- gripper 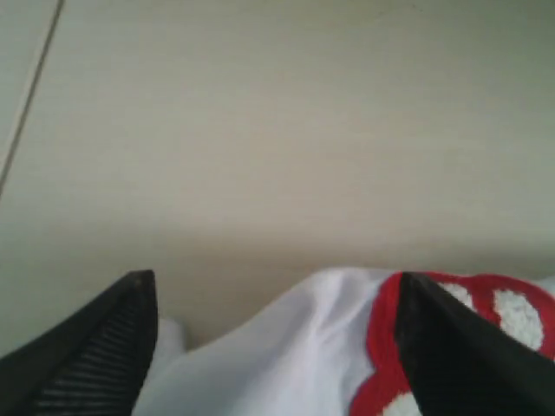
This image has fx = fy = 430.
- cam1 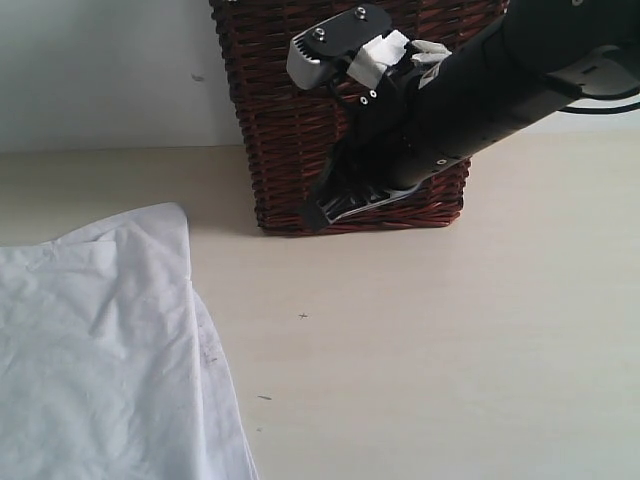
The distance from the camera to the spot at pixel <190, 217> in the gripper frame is 9 inches.
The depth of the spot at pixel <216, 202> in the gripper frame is 9 inches.
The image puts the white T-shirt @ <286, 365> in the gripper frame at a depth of 7 inches.
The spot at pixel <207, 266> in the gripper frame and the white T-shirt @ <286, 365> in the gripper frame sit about 2 inches from each other.
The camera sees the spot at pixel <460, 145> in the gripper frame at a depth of 8 inches.
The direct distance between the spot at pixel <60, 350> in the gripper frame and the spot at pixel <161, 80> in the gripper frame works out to 7 inches.
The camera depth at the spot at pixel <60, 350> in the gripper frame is 3 inches.
